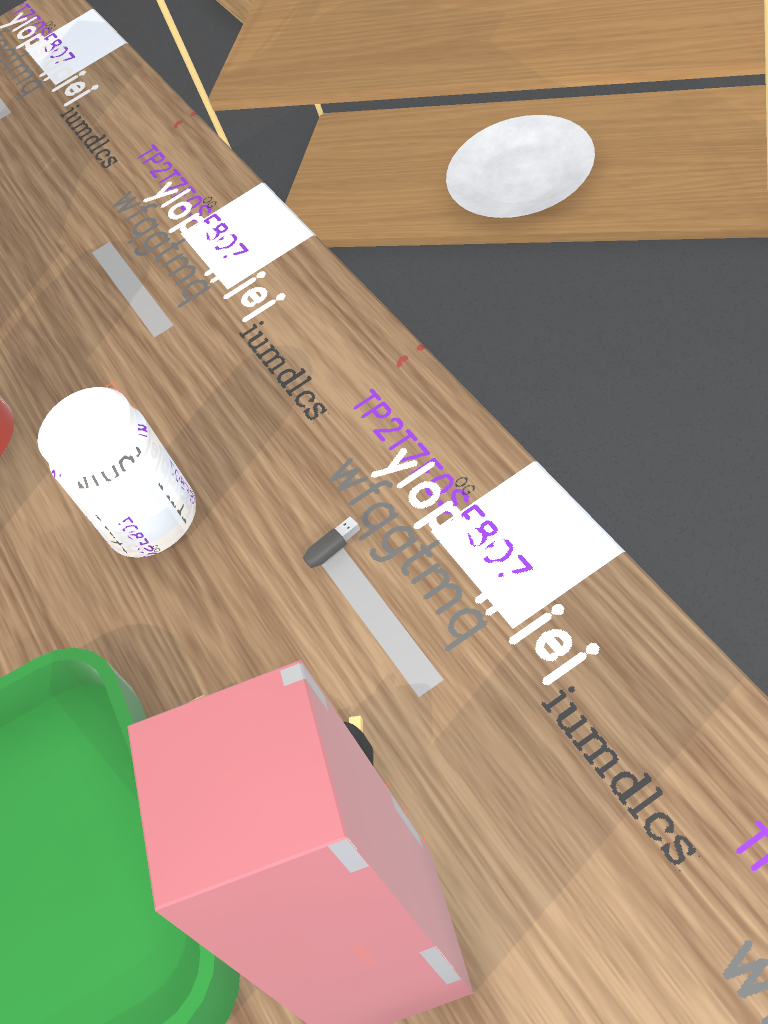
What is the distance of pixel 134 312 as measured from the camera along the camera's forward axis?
88.7cm

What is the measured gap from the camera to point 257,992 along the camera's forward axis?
1.913 feet

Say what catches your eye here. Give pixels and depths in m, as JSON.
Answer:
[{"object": "box", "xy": [293, 854], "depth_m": 0.399}]

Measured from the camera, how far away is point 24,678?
27.02 inches

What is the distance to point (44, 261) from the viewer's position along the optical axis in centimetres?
95.0

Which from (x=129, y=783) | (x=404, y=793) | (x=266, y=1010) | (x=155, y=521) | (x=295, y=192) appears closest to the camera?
(x=266, y=1010)

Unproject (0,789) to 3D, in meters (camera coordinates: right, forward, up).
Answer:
(-0.213, 0.683, -0.154)

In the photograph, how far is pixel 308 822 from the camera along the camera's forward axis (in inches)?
15.90

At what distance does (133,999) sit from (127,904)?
0.048 m

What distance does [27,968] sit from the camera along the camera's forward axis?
618mm

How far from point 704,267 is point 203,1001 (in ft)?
4.473

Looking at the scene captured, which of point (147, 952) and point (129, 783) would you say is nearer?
point (147, 952)

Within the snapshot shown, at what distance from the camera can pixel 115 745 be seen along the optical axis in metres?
0.679

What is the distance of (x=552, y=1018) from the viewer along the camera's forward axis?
21.34 inches

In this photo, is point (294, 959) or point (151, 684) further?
point (151, 684)

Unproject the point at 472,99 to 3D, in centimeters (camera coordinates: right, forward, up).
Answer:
(14.6, 202.7, 68.2)

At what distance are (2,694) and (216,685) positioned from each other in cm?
12.0

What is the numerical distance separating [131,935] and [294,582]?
0.211 m
